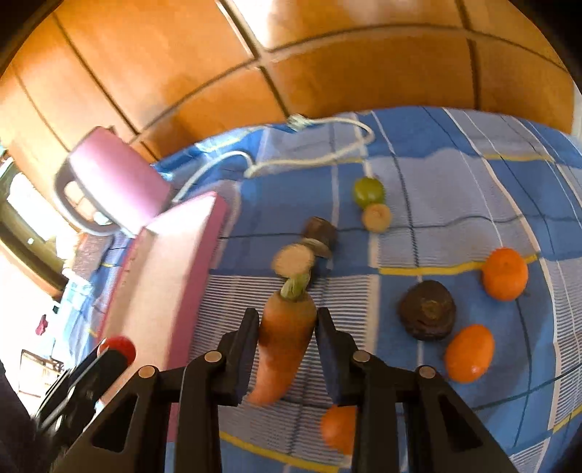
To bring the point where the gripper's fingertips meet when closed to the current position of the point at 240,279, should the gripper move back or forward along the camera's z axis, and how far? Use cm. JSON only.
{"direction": "forward", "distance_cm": 8.7}

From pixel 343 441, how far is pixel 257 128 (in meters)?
0.453

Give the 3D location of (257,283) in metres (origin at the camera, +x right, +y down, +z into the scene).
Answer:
(-0.026, 0.028, 0.206)

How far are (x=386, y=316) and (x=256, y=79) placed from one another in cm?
41.5

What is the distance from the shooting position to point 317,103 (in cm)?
33.7

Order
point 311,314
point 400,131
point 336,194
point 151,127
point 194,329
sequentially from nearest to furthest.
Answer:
point 311,314, point 194,329, point 336,194, point 400,131, point 151,127

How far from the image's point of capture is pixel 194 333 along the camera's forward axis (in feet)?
0.639

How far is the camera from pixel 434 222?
0.168m

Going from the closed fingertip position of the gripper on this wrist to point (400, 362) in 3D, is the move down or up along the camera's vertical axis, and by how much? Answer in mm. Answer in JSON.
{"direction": "down", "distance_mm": 35}

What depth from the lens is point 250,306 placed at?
0.635 feet

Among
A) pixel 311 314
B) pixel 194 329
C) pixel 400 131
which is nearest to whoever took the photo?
pixel 311 314

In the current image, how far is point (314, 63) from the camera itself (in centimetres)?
27.3

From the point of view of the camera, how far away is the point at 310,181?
0.253m

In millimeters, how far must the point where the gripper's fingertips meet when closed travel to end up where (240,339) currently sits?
46

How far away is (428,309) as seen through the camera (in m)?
0.117

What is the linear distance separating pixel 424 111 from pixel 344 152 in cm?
18.8

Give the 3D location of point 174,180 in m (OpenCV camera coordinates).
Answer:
(-0.262, -0.173, 0.463)

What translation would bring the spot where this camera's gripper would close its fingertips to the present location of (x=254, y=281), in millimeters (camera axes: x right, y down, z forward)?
(-31, -10, 80)

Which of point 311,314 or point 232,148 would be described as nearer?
point 311,314

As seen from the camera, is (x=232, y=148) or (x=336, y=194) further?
(x=232, y=148)

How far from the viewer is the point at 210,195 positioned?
272 millimetres

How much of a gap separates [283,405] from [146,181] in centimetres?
41.1

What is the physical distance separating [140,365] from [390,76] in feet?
1.820

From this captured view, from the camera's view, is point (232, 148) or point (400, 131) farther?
point (232, 148)

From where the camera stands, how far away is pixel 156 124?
1.324 ft

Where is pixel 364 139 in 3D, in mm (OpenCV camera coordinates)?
(107, -156, 263)

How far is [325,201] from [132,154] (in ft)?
1.182
